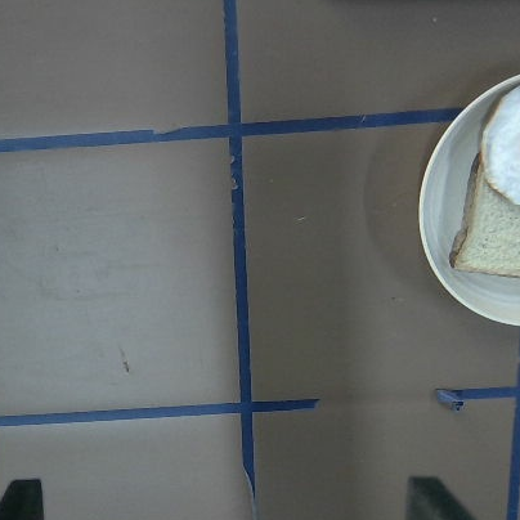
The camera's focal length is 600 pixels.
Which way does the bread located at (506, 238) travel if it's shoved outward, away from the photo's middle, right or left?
right
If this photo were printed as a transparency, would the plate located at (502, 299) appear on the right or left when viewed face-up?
right
